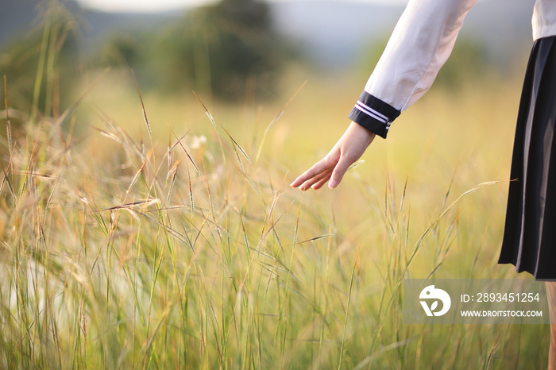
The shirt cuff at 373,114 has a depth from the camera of 1.100 m.
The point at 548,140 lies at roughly 1.057 m from the camera.
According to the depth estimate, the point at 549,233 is 1.058 m from the camera.
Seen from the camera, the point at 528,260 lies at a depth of 1.140 m.
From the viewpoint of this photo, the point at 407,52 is 1.064 m away.
